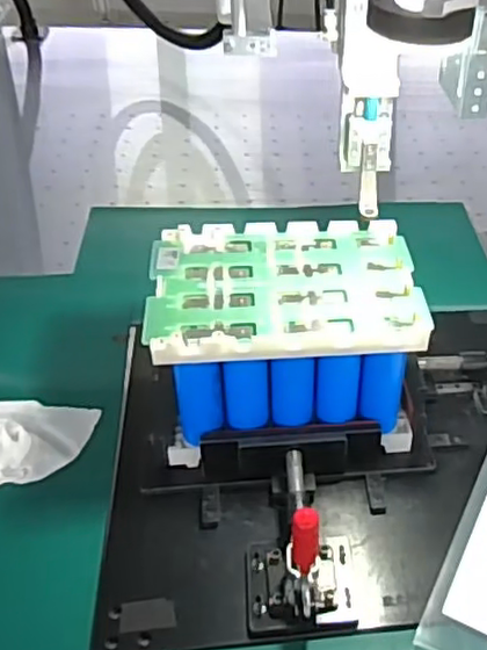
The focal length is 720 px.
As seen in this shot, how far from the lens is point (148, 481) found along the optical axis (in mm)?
693

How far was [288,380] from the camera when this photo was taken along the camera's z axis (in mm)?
661

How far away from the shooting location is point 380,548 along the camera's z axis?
0.63m

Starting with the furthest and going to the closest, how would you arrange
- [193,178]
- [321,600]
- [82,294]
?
[193,178] → [82,294] → [321,600]

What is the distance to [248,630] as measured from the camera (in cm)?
58.2

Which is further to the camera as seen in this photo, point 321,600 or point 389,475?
point 389,475

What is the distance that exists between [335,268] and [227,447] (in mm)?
196

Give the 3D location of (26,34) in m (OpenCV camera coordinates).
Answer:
(-0.439, -0.604, 1.591)

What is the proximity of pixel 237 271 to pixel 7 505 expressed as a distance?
301 millimetres

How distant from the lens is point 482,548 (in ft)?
2.05

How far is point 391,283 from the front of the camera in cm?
66.6

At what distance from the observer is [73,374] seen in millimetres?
831

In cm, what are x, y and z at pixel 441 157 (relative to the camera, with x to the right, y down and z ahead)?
(33.3, -28.1, 116.9)

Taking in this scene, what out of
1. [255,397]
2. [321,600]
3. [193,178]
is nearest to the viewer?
[321,600]

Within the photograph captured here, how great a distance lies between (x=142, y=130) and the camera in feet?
4.10

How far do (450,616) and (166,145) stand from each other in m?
0.87

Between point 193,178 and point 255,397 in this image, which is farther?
point 193,178

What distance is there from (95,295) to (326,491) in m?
0.42

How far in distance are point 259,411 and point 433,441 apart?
182 millimetres

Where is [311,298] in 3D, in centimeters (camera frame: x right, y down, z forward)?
(6.4, -2.4, 65.8)

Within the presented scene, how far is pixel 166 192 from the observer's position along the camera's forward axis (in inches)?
43.68

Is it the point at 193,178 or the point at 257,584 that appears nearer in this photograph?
the point at 257,584

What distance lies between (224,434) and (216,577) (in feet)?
0.41
